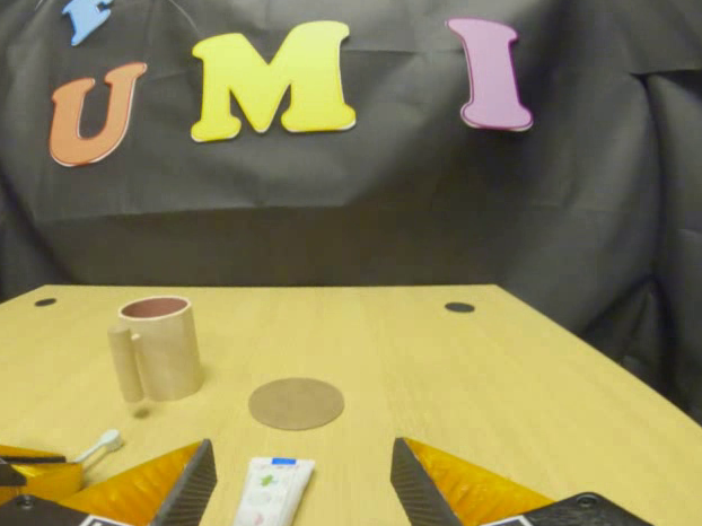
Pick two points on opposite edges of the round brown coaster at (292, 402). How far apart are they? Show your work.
Actual size ~ 8.6 cm
Edge pixels: (248, 404), (343, 404)
Size in pixels = 343 - 248 = 95 px
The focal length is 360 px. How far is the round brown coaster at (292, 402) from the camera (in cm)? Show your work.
Depth = focal length * actual size / size in pixels = 360 * 8.6 / 95 = 32.6 cm
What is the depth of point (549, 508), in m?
0.06
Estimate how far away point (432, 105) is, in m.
0.57
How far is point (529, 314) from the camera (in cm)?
49.1
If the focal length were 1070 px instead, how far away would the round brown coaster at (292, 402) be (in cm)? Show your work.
Depth = focal length * actual size / size in pixels = 1070 * 8.6 / 95 = 96.9 cm
